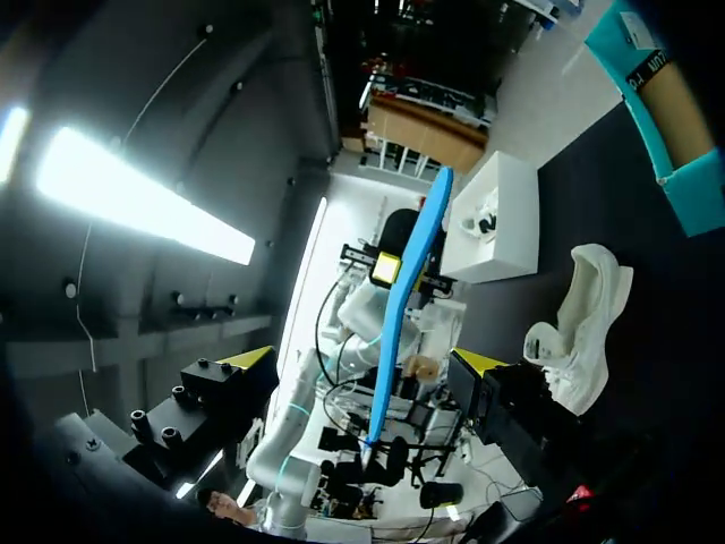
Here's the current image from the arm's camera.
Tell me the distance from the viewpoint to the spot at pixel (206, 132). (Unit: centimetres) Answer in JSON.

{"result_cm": 207.2}

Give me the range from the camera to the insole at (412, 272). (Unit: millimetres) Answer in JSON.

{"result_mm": 160}

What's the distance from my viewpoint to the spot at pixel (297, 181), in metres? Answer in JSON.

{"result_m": 5.079}

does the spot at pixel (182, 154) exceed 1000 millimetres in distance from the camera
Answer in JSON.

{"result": true}

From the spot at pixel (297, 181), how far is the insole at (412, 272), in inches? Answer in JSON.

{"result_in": 217.0}

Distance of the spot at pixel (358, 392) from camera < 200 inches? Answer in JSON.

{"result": true}

